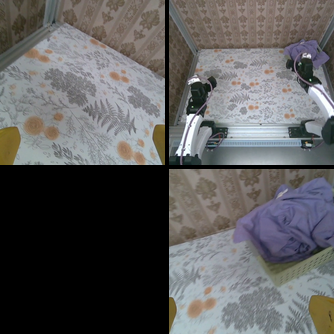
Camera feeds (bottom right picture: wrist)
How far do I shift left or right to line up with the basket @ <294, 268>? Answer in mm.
right 114 mm
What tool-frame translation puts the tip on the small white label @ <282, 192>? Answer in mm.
right 113 mm, up 63 mm and forward 321 mm
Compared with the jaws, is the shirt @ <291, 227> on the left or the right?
right
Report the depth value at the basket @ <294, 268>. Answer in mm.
281 mm
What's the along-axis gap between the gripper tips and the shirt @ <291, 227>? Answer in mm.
268 mm
